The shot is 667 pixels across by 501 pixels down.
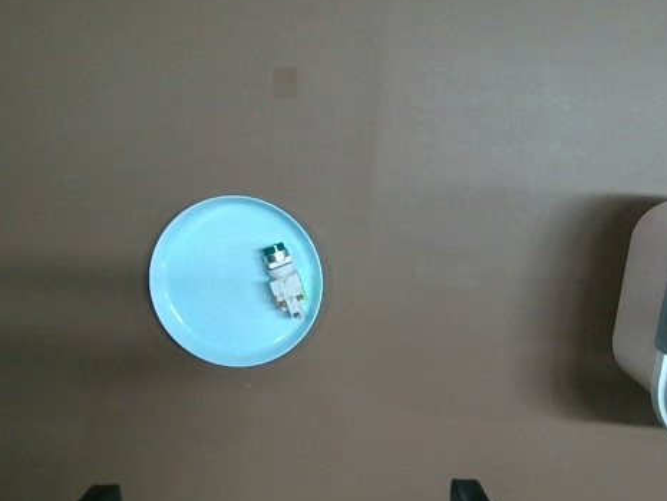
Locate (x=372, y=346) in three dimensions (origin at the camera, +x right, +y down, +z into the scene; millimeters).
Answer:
(43, 107, 613)

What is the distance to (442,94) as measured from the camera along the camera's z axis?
580 mm

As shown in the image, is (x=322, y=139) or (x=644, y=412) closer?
(x=322, y=139)

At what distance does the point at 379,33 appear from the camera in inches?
22.53

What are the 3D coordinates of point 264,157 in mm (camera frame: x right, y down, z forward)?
(-72, -97, 587)

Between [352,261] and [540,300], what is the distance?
21.0 cm

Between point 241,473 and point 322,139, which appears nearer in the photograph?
point 322,139

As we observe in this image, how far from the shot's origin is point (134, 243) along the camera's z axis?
596 mm

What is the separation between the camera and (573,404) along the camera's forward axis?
622 millimetres

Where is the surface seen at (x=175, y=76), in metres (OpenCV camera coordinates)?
(-0.161, -0.177, 0.576)

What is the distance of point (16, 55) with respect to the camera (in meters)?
0.572

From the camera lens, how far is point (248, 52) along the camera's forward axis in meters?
0.574

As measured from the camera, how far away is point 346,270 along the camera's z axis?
602 millimetres

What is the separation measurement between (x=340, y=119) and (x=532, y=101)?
0.650 ft

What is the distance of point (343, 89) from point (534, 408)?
40.9 centimetres

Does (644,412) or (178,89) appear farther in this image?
(644,412)

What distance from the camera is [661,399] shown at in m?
0.472

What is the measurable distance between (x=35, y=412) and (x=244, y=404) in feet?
0.795

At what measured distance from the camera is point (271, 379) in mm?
617

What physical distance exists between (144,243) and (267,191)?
145mm

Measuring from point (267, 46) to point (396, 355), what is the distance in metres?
0.352
